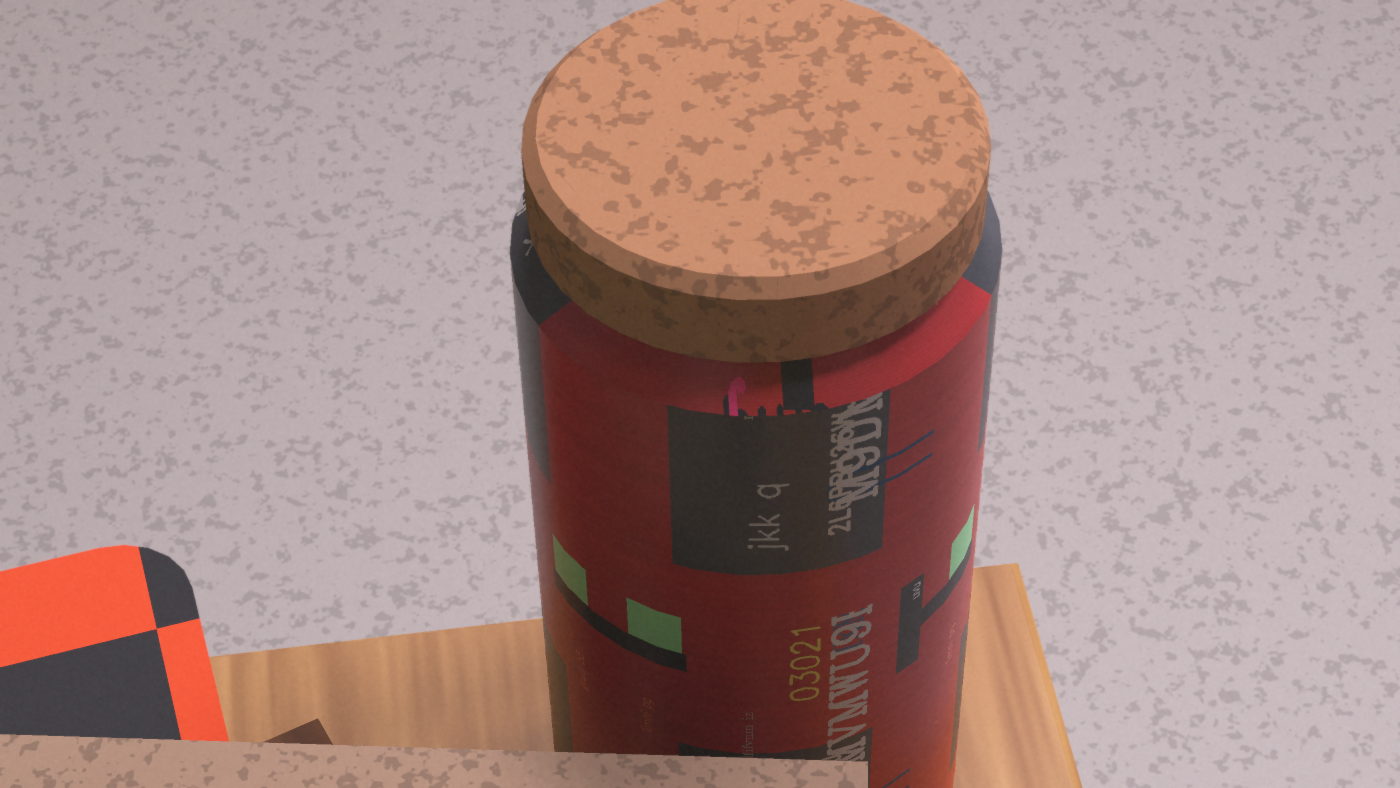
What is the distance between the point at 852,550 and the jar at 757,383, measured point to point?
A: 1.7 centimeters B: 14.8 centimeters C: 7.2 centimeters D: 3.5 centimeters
D
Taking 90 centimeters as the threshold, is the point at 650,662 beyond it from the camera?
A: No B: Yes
A
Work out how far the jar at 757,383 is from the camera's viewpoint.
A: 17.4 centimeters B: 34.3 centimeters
B
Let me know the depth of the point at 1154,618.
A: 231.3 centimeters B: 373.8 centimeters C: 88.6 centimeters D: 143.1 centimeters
D
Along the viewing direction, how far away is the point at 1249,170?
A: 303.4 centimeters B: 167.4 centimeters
B
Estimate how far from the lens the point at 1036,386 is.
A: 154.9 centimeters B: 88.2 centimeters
A
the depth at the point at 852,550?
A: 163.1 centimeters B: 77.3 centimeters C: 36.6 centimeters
C
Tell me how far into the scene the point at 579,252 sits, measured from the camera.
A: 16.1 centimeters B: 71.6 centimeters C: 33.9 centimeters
C
